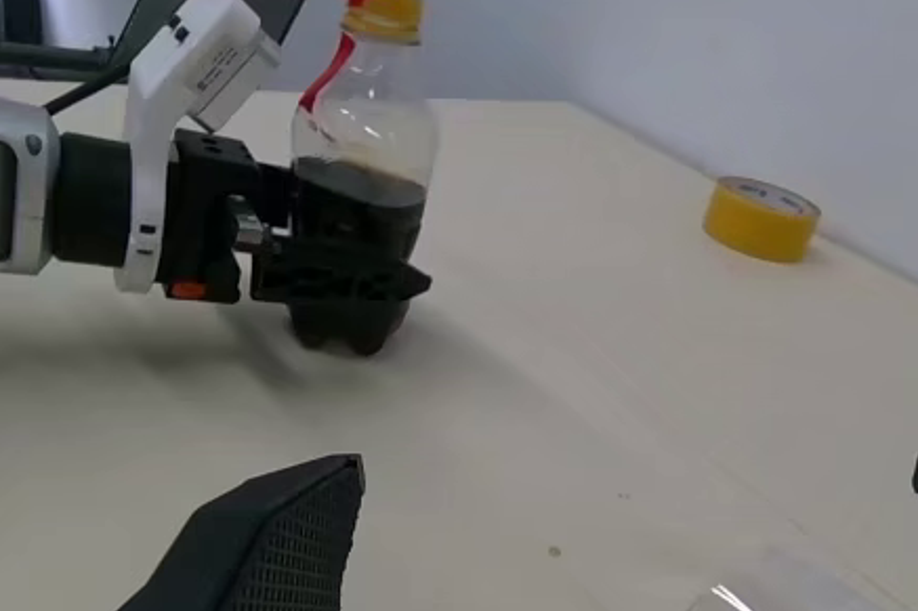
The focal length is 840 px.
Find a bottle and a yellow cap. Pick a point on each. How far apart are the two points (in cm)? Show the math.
Bottle: at (364, 127), depth ≈ 32.7 cm
Yellow cap: at (383, 3), depth ≈ 30.8 cm
Difference in the image plane ≈ 4.2 cm
Depth difference = 32.7 - 30.8 = 1.9 cm
Straight-line distance = sqrt(difference in the image plane^2 + depth difference^2) = sqrt(4.2^2 + 1.9^2) = 4.6 cm
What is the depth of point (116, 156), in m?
0.293
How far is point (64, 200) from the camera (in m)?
0.286
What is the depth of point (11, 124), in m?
0.271
